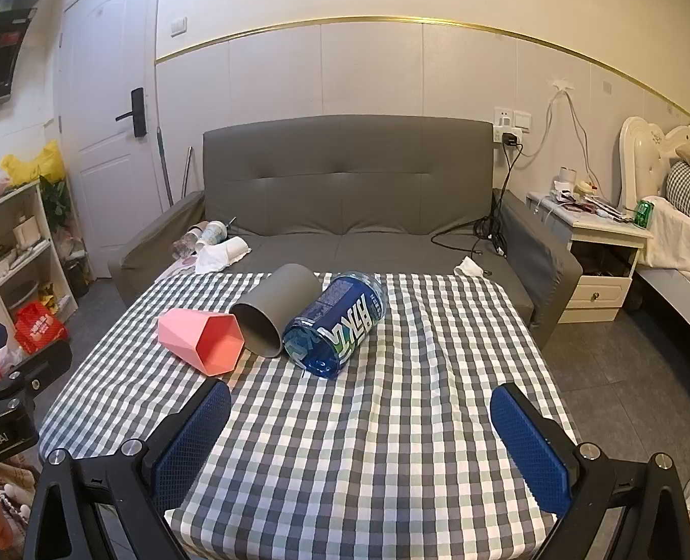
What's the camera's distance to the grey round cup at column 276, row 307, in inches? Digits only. 12.0
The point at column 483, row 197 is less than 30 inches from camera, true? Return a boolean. false
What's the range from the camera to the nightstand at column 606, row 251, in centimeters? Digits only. 106.4
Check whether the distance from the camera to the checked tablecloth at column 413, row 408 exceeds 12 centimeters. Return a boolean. true
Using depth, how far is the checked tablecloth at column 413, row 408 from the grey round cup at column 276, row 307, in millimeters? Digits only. 163
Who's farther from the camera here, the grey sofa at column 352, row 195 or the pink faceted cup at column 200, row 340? grey sofa
